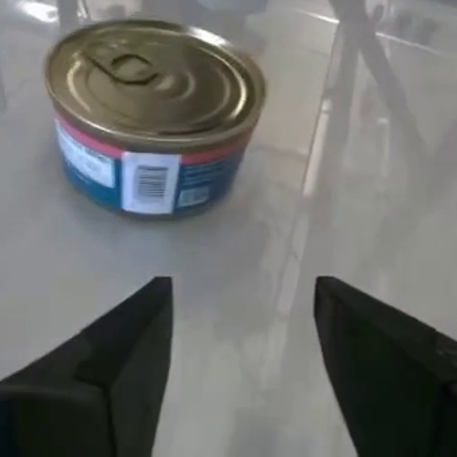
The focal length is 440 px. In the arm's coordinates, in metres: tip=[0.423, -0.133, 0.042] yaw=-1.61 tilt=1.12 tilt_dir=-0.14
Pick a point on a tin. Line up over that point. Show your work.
Tin: at (154, 112)
Spot straight below the gripper: (207, 374)
Error right in the picture: about -0.029 m
Error up in the picture: about 0.073 m
Picture right, in the arm's axes = (cos(yaw), sin(yaw)) = (cos(-1.61), sin(-1.61)) = (-0.039, -0.999)
Picture up, in the arm's axes = (-sin(yaw), cos(yaw)) = (0.999, -0.039)
Move = error right * picture right + error up * picture up = -0.029 * (-0.039, -0.999) + 0.073 * (0.999, -0.039) = (0.074, 0.026) m
Target = tip + move = (0.423, -0.133) + (0.074, 0.026) = (0.497, -0.107) m
Distance to move = sqrt(0.074^2 + 0.026^2) = 0.078 m
Already lined up (within 0.02 m)? 0.078 >= 0.02, so no
